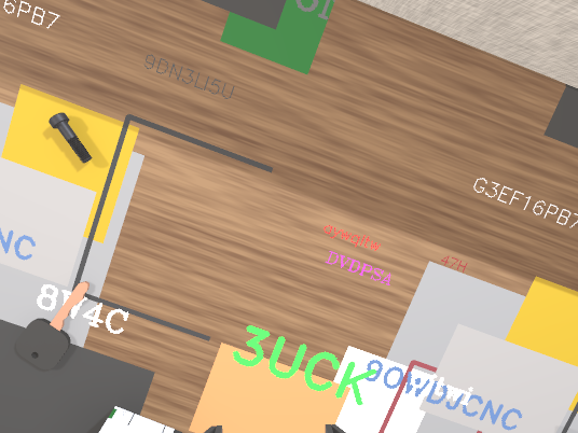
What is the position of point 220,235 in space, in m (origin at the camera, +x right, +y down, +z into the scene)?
(-0.038, 0.010, 0.244)

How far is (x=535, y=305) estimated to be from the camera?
25.6cm

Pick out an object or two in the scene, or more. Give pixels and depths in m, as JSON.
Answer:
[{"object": "key", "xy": [50, 334], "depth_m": 0.246}, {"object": "bolt", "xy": [69, 136], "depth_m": 0.227}]

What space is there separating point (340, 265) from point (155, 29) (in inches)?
6.21

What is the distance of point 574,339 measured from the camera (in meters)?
0.260

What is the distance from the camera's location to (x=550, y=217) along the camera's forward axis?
249 mm

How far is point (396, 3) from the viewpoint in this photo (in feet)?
1.830

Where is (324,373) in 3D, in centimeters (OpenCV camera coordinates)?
(2.0, 9.1, 25.8)

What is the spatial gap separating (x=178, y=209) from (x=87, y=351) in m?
0.099

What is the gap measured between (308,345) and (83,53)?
199 millimetres

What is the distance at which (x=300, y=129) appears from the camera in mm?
238

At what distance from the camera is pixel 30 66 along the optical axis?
0.228 metres

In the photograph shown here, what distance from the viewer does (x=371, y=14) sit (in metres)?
0.231

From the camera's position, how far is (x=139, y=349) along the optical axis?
252 millimetres
